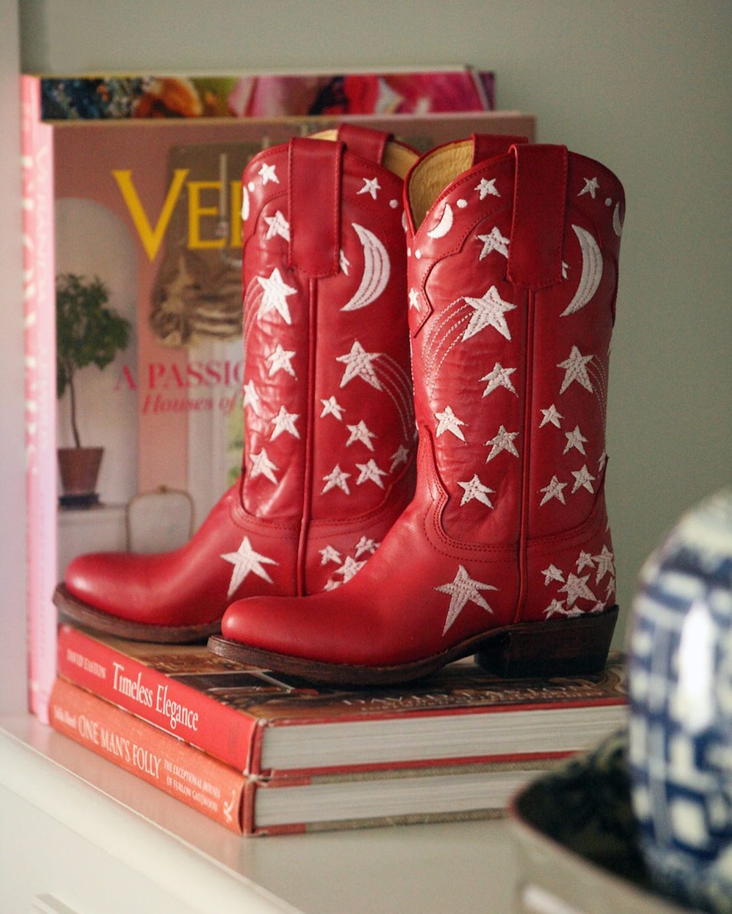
Work out how long the pair of red cowboy boots is.
10.1 in.
The red leather cowboy boot at x=484, y=438 and the pink book cover at x=39, y=400: which one is nearer to the camera?
The red leather cowboy boot.
Please determine how far apart the pink book cover at x=39, y=400 and the stack of books at x=319, y=734 are.
12.9 in.
Decide: the pink book cover at x=39, y=400 or the stack of books, larger in actual size.
The pink book cover.
Roughly how long would you say the red leather cowboy boot at x=484, y=438 is?
9.3 in.
